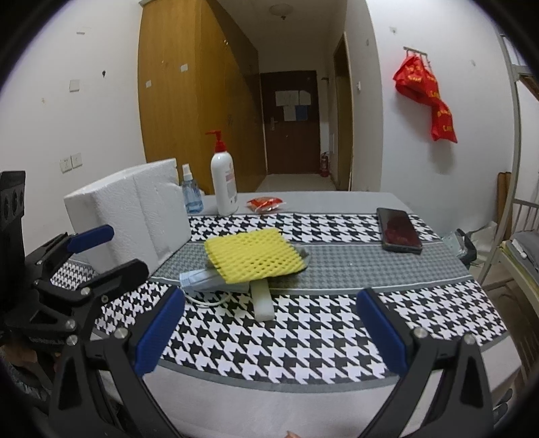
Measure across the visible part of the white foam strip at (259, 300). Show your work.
Real size ≈ 2.4 cm
Endpoints: (251, 302), (271, 299)
Size in the image = sqrt((271 - 251)^2 + (302 - 299)^2) = 20 px
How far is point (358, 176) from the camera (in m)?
1.77
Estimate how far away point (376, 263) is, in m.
0.28
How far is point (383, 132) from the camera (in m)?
1.07
